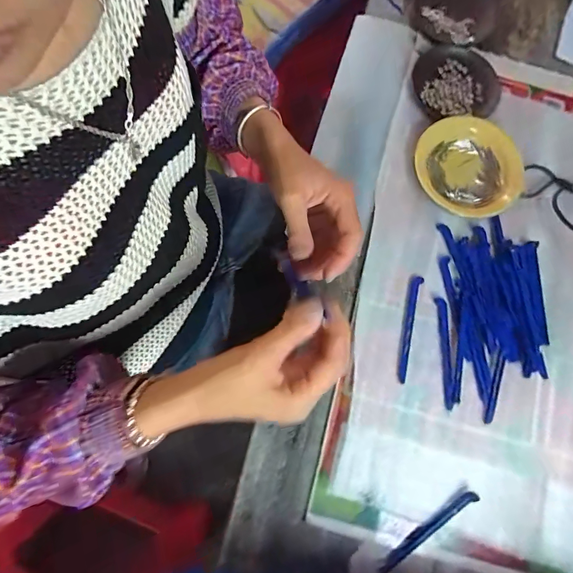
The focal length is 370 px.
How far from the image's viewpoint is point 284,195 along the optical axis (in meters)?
0.31

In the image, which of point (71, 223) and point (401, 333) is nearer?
point (71, 223)

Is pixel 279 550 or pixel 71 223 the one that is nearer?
pixel 71 223

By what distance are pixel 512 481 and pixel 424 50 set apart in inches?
21.06

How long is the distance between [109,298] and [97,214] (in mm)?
69

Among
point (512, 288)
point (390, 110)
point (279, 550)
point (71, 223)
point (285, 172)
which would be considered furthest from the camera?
point (390, 110)

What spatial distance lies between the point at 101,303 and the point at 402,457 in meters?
0.33

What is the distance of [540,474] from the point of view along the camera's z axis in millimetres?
398

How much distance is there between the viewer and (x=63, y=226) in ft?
0.70

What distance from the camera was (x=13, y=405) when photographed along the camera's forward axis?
269 millimetres

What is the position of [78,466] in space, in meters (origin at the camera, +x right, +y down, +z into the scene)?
(-0.131, 0.114, 0.235)

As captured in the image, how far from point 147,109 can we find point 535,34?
565 mm

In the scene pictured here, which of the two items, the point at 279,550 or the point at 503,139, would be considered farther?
the point at 503,139

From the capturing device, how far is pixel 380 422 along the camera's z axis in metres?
0.40

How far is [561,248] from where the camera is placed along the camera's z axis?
0.45 meters

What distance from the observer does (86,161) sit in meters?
0.22

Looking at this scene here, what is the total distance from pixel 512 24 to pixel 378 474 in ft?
2.05

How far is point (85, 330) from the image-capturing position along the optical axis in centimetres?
31.6

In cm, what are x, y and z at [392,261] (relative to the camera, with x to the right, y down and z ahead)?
(12.6, -2.9, 44.0)

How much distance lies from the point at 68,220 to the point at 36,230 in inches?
0.78

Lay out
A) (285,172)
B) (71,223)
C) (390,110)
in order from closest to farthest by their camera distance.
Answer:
1. (71,223)
2. (285,172)
3. (390,110)

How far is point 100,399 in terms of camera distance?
0.26m

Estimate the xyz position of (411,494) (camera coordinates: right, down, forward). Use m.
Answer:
(0.128, 0.213, 0.382)
